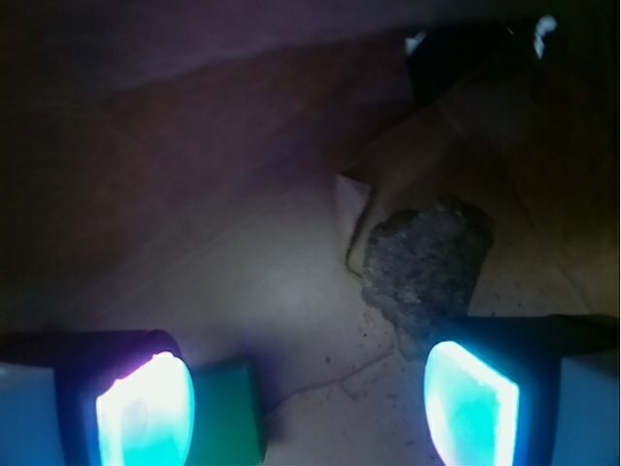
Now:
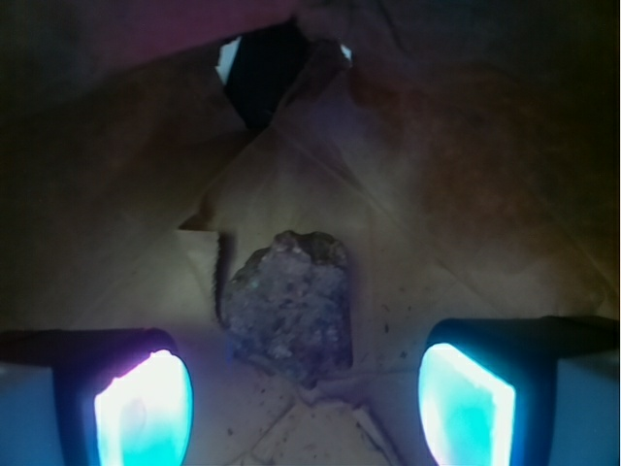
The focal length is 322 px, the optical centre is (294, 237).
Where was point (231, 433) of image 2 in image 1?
[328, 361]
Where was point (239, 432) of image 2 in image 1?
[335, 362]
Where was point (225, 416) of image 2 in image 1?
[327, 345]
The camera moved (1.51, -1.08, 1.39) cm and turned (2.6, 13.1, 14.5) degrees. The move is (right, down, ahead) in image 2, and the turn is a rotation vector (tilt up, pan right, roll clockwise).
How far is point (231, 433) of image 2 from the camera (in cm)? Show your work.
In image 1: (328, 361)
Lens distortion: too large to triangulate
Depth ≈ 8.3 cm
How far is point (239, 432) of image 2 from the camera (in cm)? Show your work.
In image 1: (335, 362)
Lens distortion: too large to triangulate
Depth ≈ 8.4 cm
